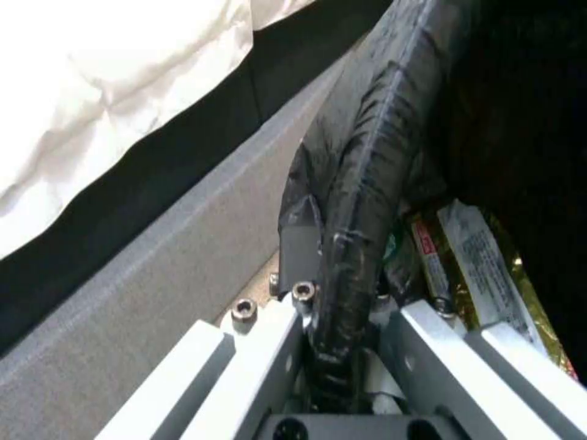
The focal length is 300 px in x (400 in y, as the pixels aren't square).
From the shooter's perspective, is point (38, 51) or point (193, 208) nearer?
point (38, 51)

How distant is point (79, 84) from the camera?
0.938ft

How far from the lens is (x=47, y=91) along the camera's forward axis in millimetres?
270

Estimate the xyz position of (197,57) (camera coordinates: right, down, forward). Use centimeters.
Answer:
(-11.9, -15.3, 37.0)

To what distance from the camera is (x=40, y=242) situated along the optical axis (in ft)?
1.026

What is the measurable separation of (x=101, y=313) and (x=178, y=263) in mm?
107

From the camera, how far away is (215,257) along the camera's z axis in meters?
0.494

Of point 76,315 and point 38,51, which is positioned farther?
point 76,315

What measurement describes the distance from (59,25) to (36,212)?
13.6 cm

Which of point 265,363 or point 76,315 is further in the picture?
point 76,315

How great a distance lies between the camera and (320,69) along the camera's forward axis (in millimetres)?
698

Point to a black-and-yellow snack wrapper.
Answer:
[483,263]

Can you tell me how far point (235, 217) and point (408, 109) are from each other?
1.471 ft

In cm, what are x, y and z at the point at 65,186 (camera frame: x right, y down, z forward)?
(-23.6, -2.7, 30.5)

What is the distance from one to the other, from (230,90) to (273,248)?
0.803 ft

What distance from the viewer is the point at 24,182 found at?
27.9cm

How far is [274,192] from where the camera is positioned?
0.578 metres

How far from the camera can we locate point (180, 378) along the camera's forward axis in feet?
0.238
